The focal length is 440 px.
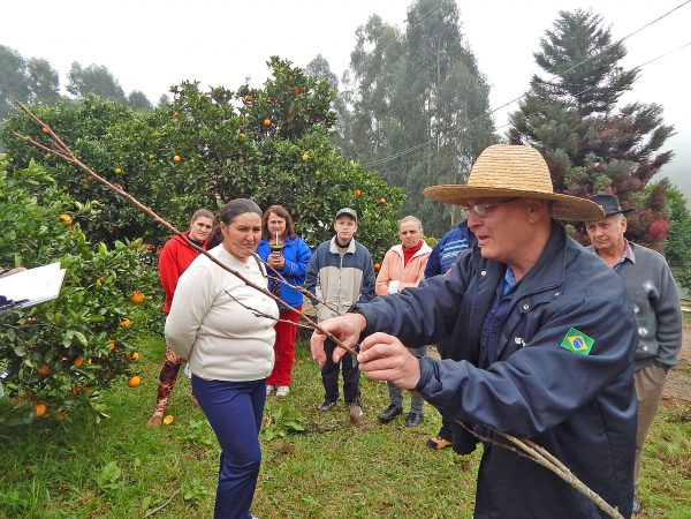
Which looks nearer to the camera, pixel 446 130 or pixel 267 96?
pixel 267 96

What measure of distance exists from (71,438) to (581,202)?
410 cm

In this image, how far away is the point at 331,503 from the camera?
3279mm

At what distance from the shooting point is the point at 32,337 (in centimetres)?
293

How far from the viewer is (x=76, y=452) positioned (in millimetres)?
3426

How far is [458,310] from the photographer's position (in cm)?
185

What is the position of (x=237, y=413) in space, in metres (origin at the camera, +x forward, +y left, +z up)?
(2.47, 0.61, -0.87)

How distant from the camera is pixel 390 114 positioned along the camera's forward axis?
103 ft

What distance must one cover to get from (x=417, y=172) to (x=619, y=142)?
52.0 ft

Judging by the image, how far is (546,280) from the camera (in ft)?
4.81

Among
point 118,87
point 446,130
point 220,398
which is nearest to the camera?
point 220,398

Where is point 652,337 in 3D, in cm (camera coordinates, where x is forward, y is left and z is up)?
(294, -207, -53)

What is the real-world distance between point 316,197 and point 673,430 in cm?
515

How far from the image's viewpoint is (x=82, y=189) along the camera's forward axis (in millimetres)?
8406

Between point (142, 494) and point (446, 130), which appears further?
point (446, 130)

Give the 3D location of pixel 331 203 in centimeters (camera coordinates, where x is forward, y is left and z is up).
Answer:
(670, 22, 86)

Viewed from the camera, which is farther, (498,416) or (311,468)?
(311,468)

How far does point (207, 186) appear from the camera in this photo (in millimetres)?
6578

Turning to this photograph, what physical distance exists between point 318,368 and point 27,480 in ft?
11.4

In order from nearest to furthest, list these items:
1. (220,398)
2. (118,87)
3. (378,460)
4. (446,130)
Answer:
1. (220,398)
2. (378,460)
3. (446,130)
4. (118,87)

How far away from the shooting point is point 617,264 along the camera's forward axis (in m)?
3.01

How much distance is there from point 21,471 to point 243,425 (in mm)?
1961

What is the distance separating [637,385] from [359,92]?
33034mm
